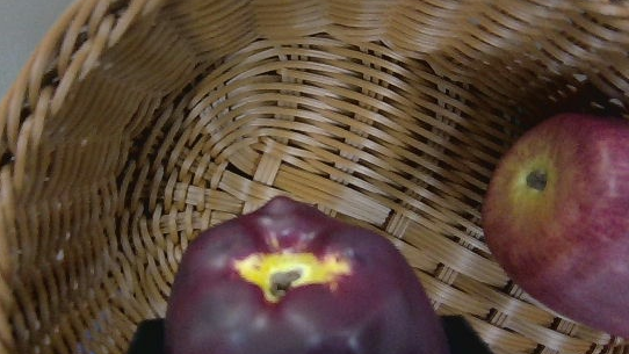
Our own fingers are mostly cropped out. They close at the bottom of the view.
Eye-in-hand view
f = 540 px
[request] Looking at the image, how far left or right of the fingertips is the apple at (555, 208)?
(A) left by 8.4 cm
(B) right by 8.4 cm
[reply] B
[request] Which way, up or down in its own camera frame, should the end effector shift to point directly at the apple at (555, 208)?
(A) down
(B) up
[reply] B
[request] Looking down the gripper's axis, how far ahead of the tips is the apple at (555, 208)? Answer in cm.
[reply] 1.8 cm.
